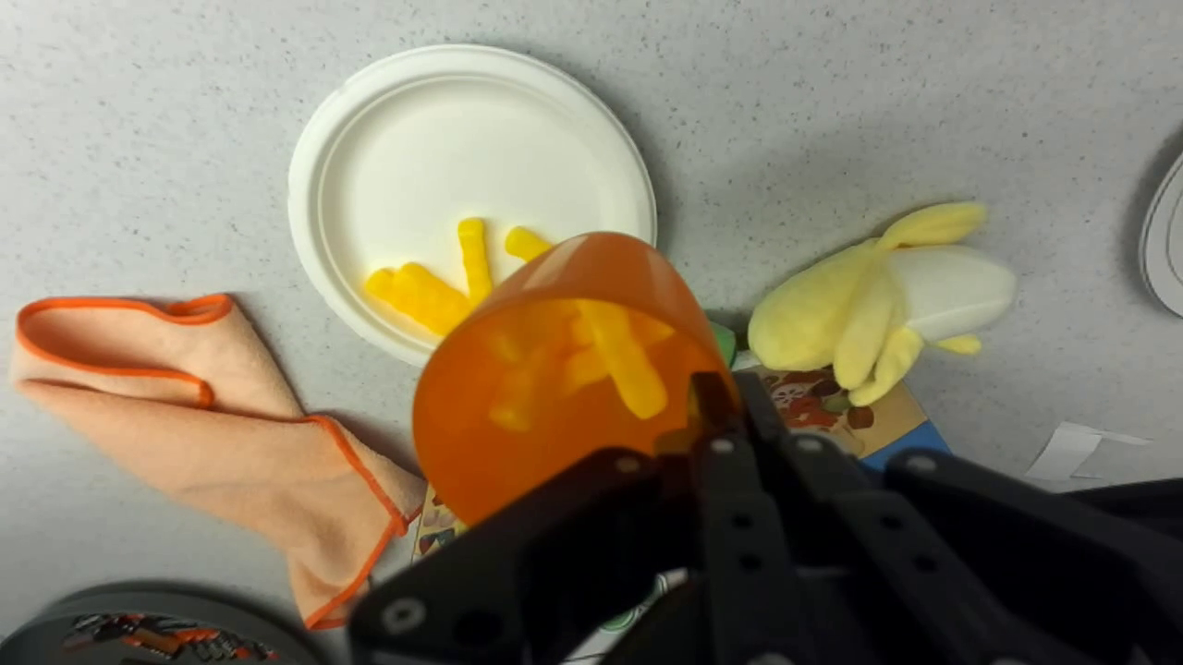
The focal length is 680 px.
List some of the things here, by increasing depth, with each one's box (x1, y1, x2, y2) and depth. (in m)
1. banana plush toy: [749, 203, 1016, 405], 0.315 m
2. white plate: [288, 45, 656, 366], 0.317 m
3. yellow toy french fry: [457, 217, 493, 305], 0.337 m
4. yellow toy french fry: [505, 226, 552, 261], 0.342 m
5. yellow toy french fry: [364, 262, 471, 336], 0.351 m
6. green object: [710, 321, 737, 368], 0.365 m
7. orange cloth: [11, 295, 425, 629], 0.388 m
8. white paper scrap: [1025, 422, 1152, 480], 0.449 m

